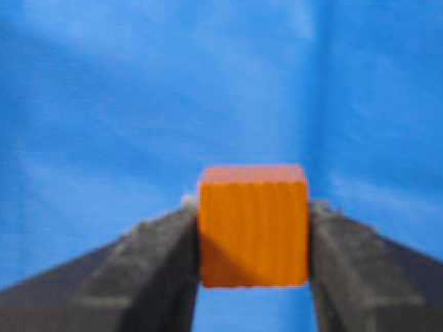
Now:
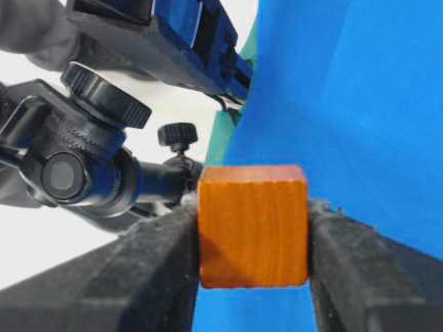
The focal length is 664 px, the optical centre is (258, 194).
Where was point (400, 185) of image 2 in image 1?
[122, 95]
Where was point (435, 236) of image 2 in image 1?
[164, 146]
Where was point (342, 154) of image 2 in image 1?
[56, 67]
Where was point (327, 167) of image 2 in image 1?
[41, 82]
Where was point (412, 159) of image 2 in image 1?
[132, 66]
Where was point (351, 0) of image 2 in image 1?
out of view
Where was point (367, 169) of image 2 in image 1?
[85, 80]
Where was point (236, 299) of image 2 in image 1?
out of view
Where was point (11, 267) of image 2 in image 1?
out of view
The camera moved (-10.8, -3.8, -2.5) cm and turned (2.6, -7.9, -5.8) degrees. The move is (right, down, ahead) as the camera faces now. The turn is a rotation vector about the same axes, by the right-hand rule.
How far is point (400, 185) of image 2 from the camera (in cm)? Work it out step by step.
Match in image 1: (122, 95)
Lens distortion: small
Corrected for the turn = (122, 95) rotated by (-2.6, 7.9, 5.8) degrees = (225, 119)
Disparity in x = 225 - 400 = -175 px
Pixels from centre = 225 - 258 = -33 px
Depth = (focal length · move right - pixels from centre · move ahead) / disparity = (664 · (-10.8) - (-33) · (-2.5)) / (-175) = (-7171.2 - 82.5) / (-175) = -7253.7 / (-175) = 41.4 cm
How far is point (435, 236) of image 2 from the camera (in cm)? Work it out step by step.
Match in image 1: (164, 146)
Lens distortion: small
Corrected for the turn = (164, 146) rotated by (-2.6, 7.9, 5.8) degrees = (260, 172)
Disparity in x = 260 - 435 = -175 px
Pixels from centre = 260 - 258 = 2 px
Depth = (focal length · move right - pixels from centre · move ahead) / disparity = (664 · (-10.8) - 2 · (-2.5)) / (-175) = (-7171.2 - (-5)) / (-175) = -7166.2 / (-175) = 40.9 cm
